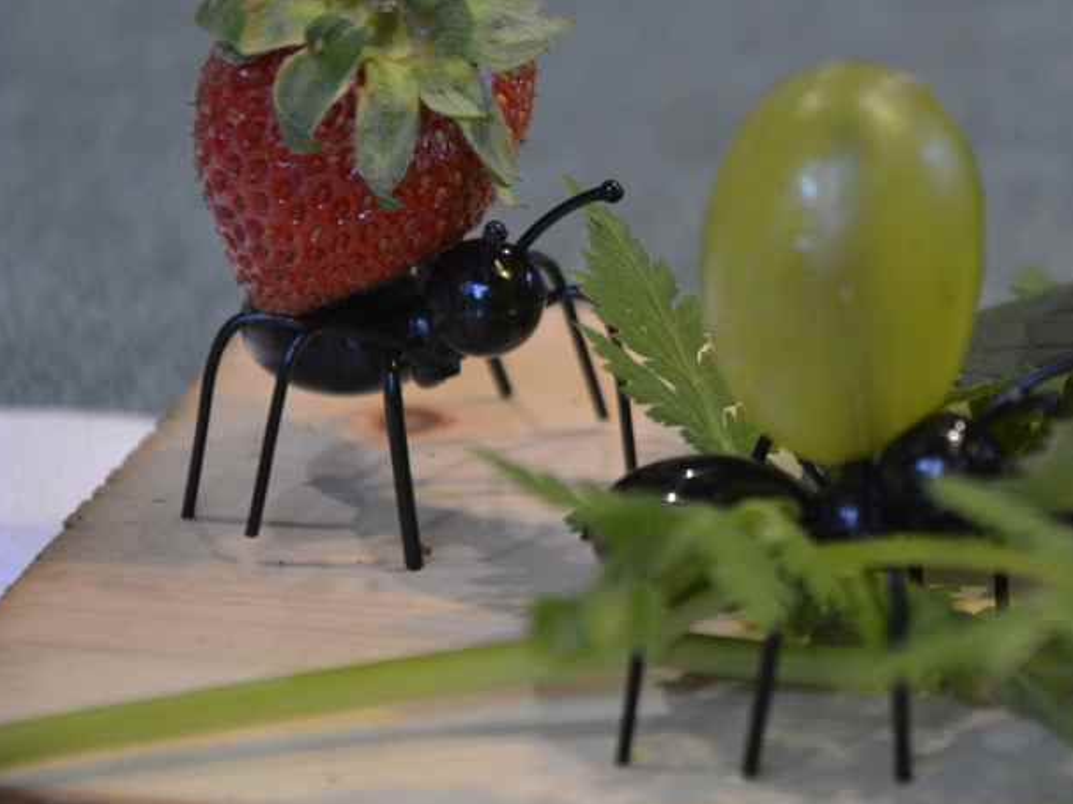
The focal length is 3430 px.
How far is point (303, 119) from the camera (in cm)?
24.6
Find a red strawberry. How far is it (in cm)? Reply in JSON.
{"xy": [366, 94], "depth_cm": 24.7}
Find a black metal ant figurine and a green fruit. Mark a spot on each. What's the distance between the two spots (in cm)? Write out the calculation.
Black metal ant figurine: pixel (844, 518), depth ≈ 23.3 cm
Green fruit: pixel (844, 260), depth ≈ 22.5 cm
Difference across the image ≈ 1.8 cm
Depth difference = 23.3 - 22.5 = 0.8 cm
Straight-line distance = √(difference across the image² + depth difference²) = √(1.8² + 0.8²) = 2.0 cm
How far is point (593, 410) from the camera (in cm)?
29.0
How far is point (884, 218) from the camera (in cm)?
22.5
